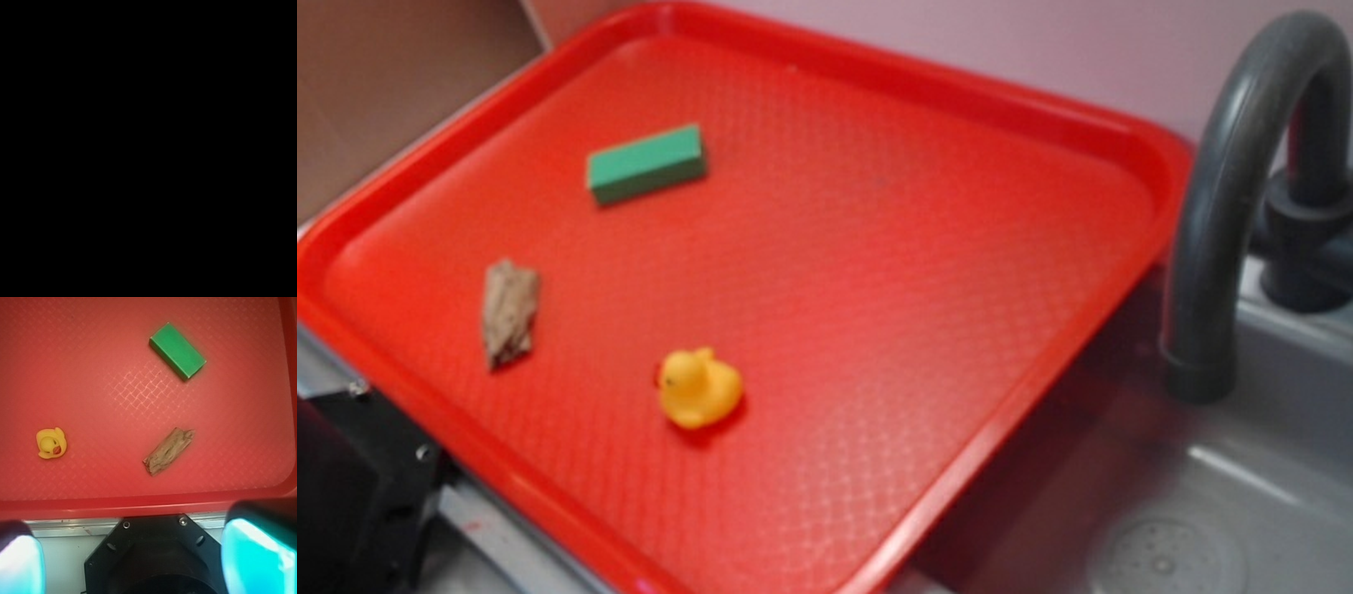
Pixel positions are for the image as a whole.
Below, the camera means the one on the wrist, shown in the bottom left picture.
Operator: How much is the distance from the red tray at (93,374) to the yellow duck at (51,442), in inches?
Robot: The distance is about 3.5 in.
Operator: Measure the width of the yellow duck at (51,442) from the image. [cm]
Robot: Approximately 3.1 cm.
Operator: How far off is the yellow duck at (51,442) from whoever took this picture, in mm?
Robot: I'd estimate 263 mm.
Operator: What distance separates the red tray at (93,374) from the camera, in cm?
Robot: I'd estimate 27.4 cm.
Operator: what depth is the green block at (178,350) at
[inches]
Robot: That's 10.5 in.
